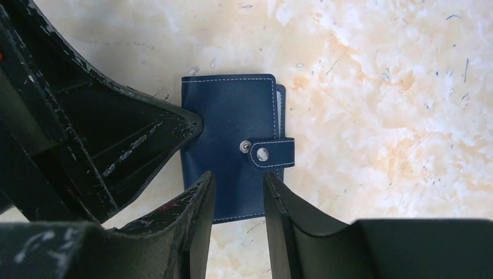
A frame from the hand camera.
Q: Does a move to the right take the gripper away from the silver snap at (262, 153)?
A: No
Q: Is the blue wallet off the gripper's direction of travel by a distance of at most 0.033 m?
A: Yes
